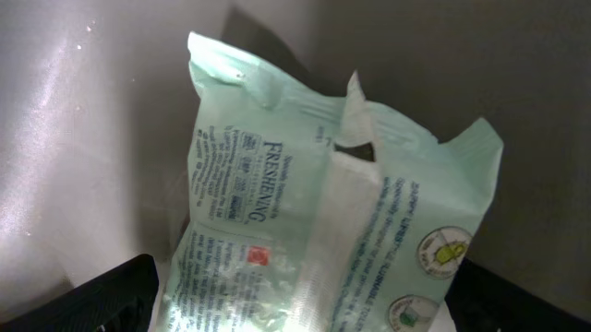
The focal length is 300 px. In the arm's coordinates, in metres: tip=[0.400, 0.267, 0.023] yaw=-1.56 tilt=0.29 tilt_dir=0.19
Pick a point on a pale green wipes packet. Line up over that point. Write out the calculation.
Pale green wipes packet: at (323, 245)
Going straight down, the gripper lands at: (295, 272)
Offset right in the image ≈ 0.008 m
Offset up in the image ≈ 0.017 m
Image right, in the arm's axes = (cos(yaw), sin(yaw)) = (cos(-1.56), sin(-1.56)) = (0.011, -1.000)
Image up, in the arm's axes = (-sin(yaw), cos(yaw)) = (1.000, 0.011)
Move = offset right · image right + offset up · image up = 0.008 · (0.011, -1.000) + 0.017 · (1.000, 0.011) = (0.017, -0.008) m
New position = tip + move = (0.400, 0.267) + (0.017, -0.008) = (0.417, 0.259) m
Distance to move = √(0.017² + (-0.008)²) = 0.019 m
Already lined up (within 0.02 m)? 0.019 < 0.02, so yes
